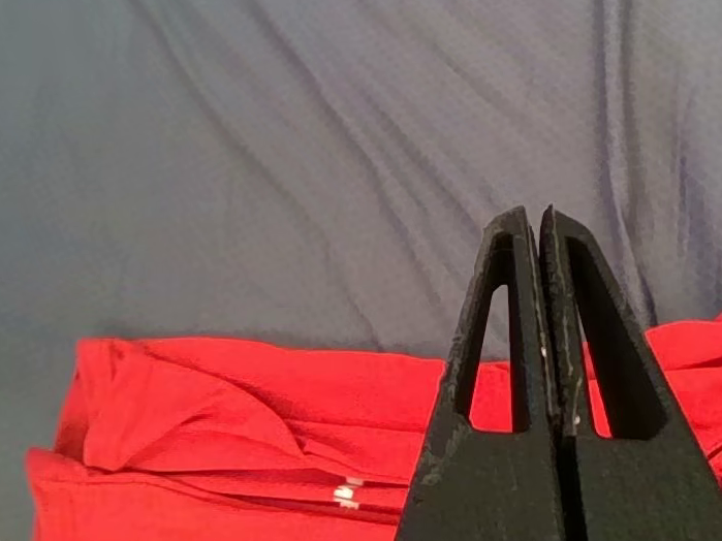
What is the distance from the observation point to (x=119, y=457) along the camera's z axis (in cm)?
45.2

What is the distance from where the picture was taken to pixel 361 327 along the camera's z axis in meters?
0.432

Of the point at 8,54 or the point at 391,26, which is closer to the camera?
the point at 391,26

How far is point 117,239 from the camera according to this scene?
20.61 inches

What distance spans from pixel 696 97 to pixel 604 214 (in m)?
0.095

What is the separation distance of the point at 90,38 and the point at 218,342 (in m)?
0.299

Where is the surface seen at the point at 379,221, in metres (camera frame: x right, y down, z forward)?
(0.014, -0.033, 0.445)

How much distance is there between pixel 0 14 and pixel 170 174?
0.254 metres

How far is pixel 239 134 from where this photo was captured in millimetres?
508

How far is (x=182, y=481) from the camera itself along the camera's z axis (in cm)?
44.5

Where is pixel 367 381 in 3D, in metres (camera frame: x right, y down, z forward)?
(0.005, 0.068, 0.416)

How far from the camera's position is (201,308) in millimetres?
482

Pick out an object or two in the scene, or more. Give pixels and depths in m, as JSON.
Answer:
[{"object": "garment", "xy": [227, 426], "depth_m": 0.436}]

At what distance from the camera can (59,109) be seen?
579 millimetres

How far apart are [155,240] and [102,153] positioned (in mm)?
93

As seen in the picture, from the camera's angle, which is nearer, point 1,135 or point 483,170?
point 483,170

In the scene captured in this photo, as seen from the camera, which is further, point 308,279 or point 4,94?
point 4,94

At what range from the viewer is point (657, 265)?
14.40 inches
